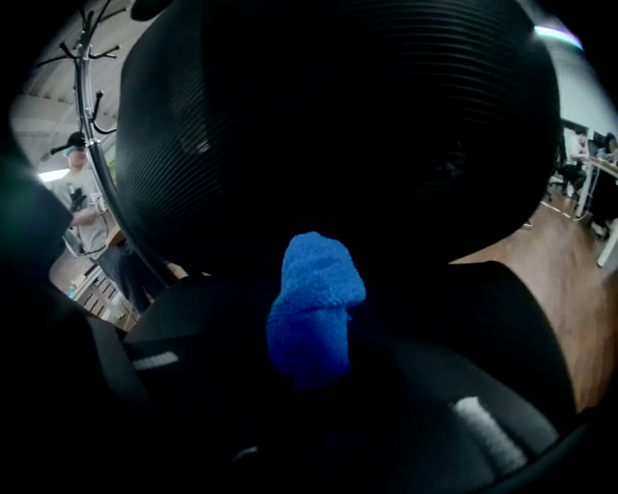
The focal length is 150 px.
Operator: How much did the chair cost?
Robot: The photo can't show what the chair cost.
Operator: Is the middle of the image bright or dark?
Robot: Mostly very dark
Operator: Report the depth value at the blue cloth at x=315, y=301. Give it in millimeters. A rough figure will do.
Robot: 71 millimeters
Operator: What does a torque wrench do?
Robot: It tightens a bolt or nut to a set torque.
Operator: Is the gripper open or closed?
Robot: Can't tell; it's too dark
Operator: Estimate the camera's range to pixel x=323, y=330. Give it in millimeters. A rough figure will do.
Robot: 69 millimeters
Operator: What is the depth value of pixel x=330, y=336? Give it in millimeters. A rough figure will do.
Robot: 69 millimeters
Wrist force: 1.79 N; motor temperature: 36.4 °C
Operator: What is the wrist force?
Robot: 1.79 N
